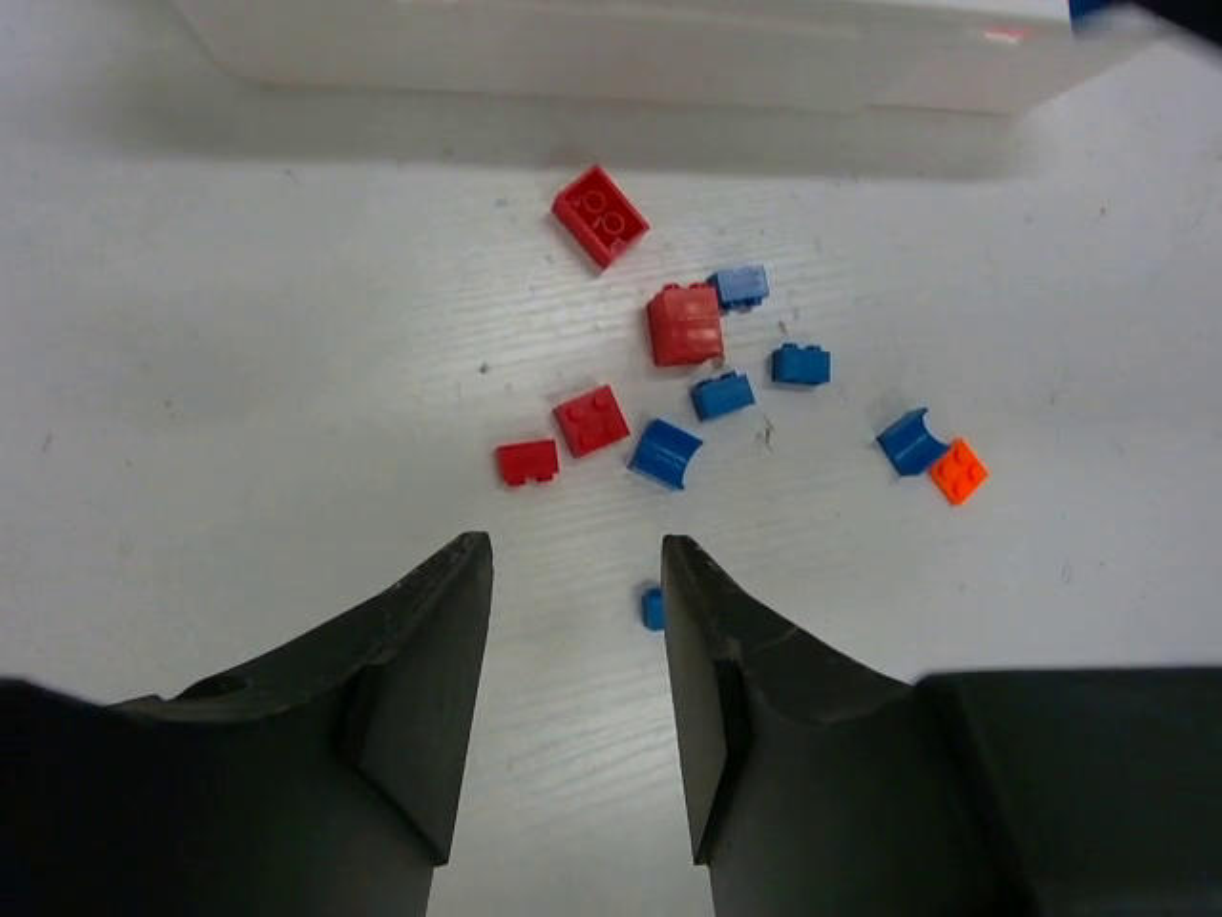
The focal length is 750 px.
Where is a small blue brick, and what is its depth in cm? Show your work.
Pixel: (728, 392)
Edges: (693, 405), (749, 386)
Size in the image = √((749 − 693)² + (405 − 386)²) = 59 px
Actual size ≈ 1.8 cm
Distance = focal length × actual size / size in the image = 750 × 1.8 / 59 = 22.9 cm
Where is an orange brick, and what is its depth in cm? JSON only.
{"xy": [957, 472], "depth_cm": 24.3}
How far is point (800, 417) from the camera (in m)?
0.233
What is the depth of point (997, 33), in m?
0.193
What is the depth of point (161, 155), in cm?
19.3
